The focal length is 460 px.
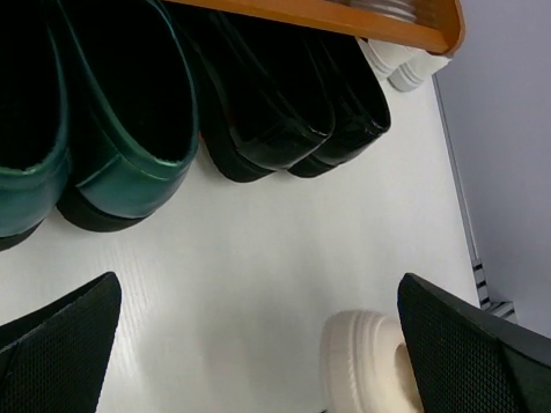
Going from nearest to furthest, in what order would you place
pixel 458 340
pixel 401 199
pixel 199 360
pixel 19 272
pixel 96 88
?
1. pixel 458 340
2. pixel 96 88
3. pixel 19 272
4. pixel 199 360
5. pixel 401 199

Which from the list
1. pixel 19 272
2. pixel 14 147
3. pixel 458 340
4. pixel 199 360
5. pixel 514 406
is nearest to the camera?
pixel 514 406

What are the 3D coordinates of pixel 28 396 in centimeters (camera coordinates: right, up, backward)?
(-5.0, -3.9, -8.9)

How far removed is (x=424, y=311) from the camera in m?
0.13

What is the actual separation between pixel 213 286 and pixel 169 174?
7.16 inches

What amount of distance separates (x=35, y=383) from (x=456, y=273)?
68.5 cm

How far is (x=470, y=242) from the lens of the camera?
753 mm

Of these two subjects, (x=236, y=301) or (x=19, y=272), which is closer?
(x=19, y=272)

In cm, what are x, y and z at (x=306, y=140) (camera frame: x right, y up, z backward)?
(2.3, 5.0, -35.0)

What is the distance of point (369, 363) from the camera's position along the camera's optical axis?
274 mm

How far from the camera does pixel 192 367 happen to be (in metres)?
0.38

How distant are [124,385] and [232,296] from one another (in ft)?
0.40

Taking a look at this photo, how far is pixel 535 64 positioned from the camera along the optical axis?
2.412ft

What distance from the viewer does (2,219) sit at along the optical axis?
0.22 metres

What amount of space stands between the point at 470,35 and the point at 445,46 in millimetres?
427

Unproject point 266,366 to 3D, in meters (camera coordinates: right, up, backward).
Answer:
(-0.008, -0.154, -0.429)

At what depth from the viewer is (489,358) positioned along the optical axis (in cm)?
9.0

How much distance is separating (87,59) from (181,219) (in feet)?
0.57

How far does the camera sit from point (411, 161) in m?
0.66

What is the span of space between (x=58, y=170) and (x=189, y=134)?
8.2 cm

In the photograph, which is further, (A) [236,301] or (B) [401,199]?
(B) [401,199]

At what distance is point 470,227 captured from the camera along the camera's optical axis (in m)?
0.77
